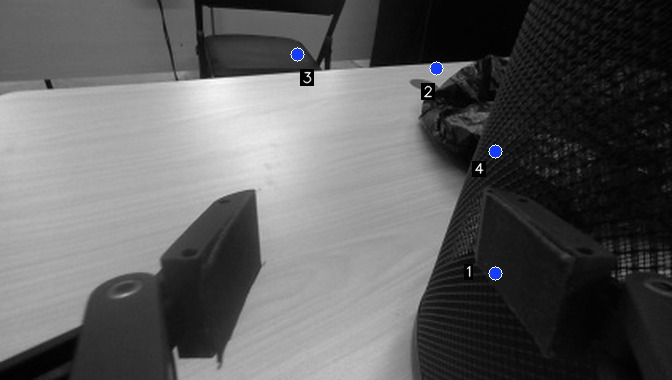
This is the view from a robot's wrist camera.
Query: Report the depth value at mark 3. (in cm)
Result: Depth: 129.0 centimeters.
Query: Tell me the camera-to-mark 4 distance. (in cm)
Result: 15.1 centimeters.
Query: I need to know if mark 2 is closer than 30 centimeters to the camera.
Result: no
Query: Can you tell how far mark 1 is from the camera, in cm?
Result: Roughly 9.0 centimeters.
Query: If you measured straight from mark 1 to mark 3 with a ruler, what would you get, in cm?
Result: The distance is about 132.6 centimeters.
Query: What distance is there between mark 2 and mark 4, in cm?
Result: Close to 56.6 centimeters.
